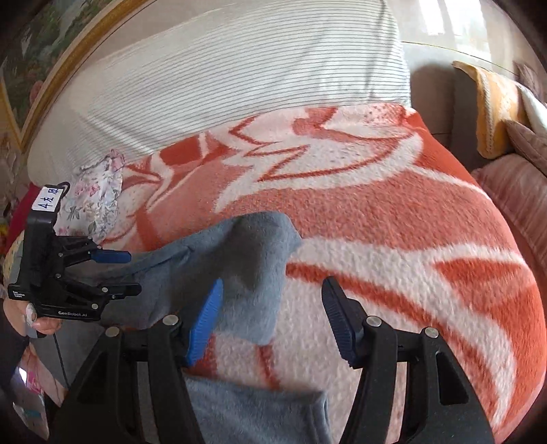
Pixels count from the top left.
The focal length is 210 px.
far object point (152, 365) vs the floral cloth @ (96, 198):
floral cloth @ (96, 198)
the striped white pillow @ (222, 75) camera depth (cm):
39.7
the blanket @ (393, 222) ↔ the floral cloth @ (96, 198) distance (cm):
67.2
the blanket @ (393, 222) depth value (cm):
21.5
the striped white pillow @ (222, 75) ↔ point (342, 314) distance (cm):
52.4
